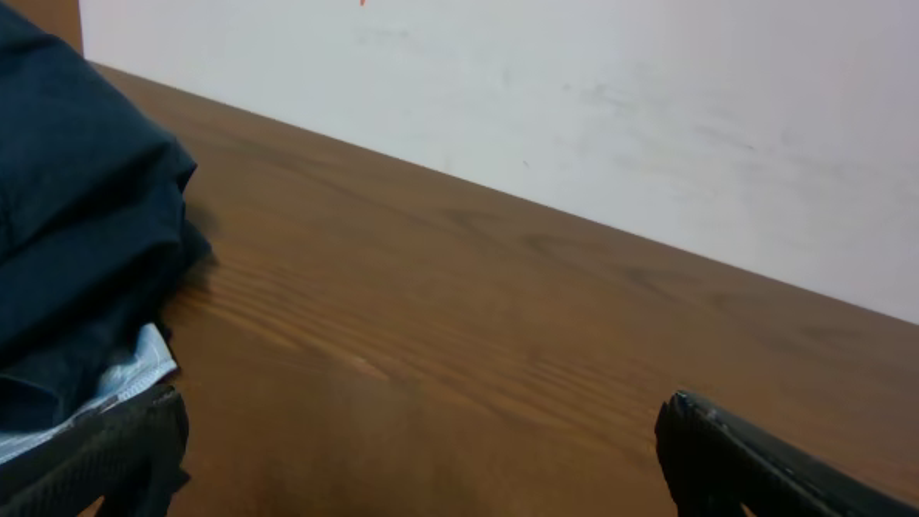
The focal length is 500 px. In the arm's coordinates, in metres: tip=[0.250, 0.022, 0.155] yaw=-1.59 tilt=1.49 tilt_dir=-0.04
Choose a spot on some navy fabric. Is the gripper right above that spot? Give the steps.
Navy fabric: at (64, 240)
Spot straight below the gripper: below the picture
Offset right in the picture ≈ -0.158 m
Offset up in the picture ≈ 0.140 m
Picture right, in the arm's axes = (cos(yaw), sin(yaw)) = (cos(-1.59), sin(-1.59)) = (-0.019, -1.000)
Picture up, in the arm's axes = (-sin(yaw), cos(yaw)) = (1.000, -0.019)
Move = offset right × picture right + offset up × picture up = -0.158 × (-0.019, -1.000) + 0.140 × (1.000, -0.019) = (0.143, 0.155) m
New position = tip + move = (0.250, 0.022) + (0.143, 0.155) = (0.393, 0.177) m
Distance to move = √(0.143² + 0.155²) = 0.211 m
Lined up (within 0.02 m)? 0.211 ≥ 0.02, so no
